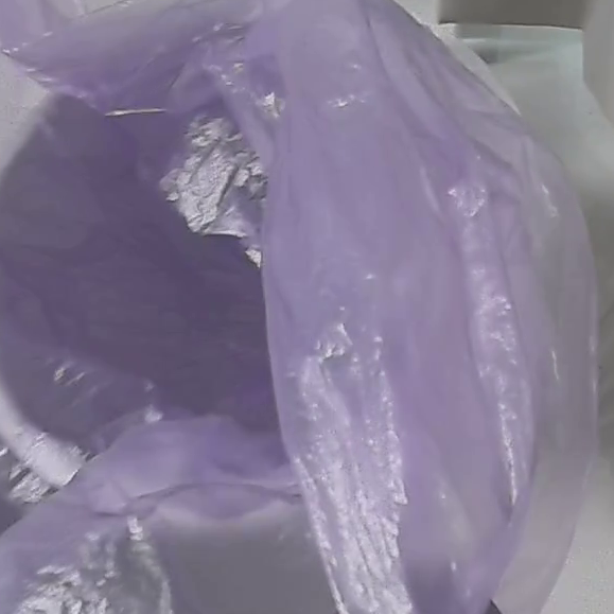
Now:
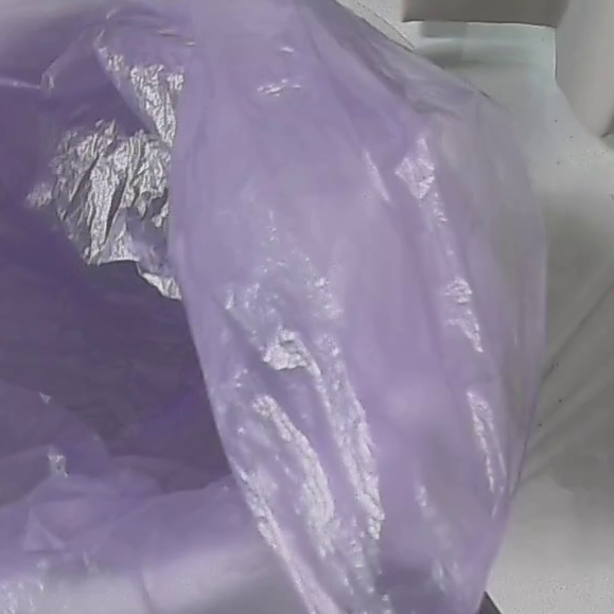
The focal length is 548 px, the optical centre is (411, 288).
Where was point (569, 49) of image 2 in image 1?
[598, 52]
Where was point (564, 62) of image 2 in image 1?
[593, 63]
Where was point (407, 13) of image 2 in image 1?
[443, 15]
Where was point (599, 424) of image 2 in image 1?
out of view
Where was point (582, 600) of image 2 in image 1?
out of view
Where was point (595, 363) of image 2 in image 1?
out of view
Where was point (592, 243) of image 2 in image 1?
out of view
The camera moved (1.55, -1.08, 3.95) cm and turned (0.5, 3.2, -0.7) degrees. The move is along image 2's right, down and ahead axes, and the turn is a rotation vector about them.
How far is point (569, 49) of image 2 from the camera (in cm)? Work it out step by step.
In image 1: (598, 52)
Lens distortion: too large to triangulate
Depth: about 41.5 cm
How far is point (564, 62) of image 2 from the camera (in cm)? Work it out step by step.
In image 1: (593, 63)
Lens distortion: too large to triangulate
Depth: about 42.7 cm
